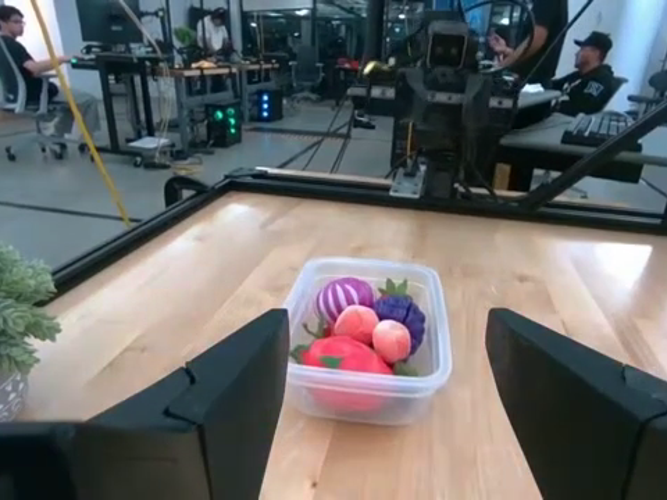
(1) What distance is point (88, 324) from the camera at? Answer in mm. Return JSON.
Solution: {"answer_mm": 405}
(2) From point (0, 179), how far is point (182, 314)? Answer in mm. Return JSON.
Solution: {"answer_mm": 4088}
(3) Of point (438, 236) and point (182, 314), is the latter farther from the camera? Return JSON.
Solution: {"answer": false}
(4) Is point (407, 72) farther from the camera than point (0, 179)? Return JSON.
Solution: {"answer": false}
(5) how far is it point (407, 72) to point (438, 236)
Answer in mm. Return JSON.
Solution: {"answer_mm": 220}
(6) Tell me the distance from the viewpoint to point (595, 246). Answer in mm. Return JSON.
Solution: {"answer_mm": 604}
